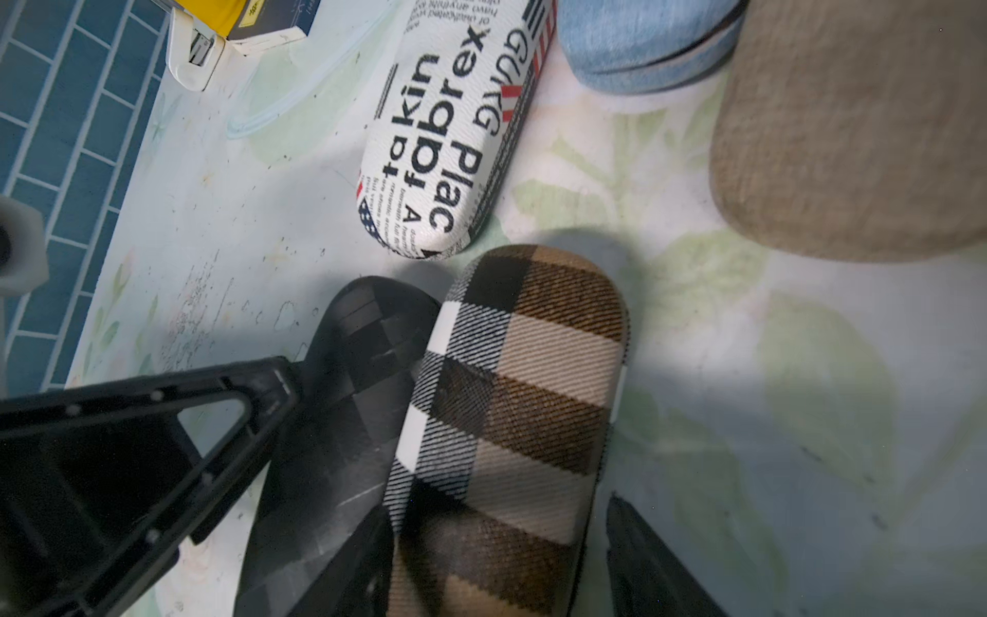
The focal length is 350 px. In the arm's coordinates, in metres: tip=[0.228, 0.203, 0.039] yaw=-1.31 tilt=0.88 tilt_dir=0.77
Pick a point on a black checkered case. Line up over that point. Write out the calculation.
Black checkered case: pixel (342, 417)
Where the gripper would land: (496, 513)
Offset right in the picture ~ -0.060 m
Offset up in the picture ~ 0.023 m
Picture right, in the arm's axes = (cos(yaw), sin(yaw)) = (cos(-1.31), sin(-1.31)) = (0.258, -0.966)
Picture up, in the arm's axes = (-sin(yaw), cos(yaw)) = (0.966, 0.258)
Move = offset right * picture right + offset up * picture up = -0.060 * (0.258, -0.966) + 0.023 * (0.966, 0.258) = (0.007, 0.064) m
Target = tip + move = (0.228, 0.203) + (0.007, 0.064) = (0.235, 0.267) m
Length of the move = sqrt(0.007**2 + 0.064**2) = 0.064 m
Lined up before the move (within 0.02 m)? 0.064 >= 0.02, so no
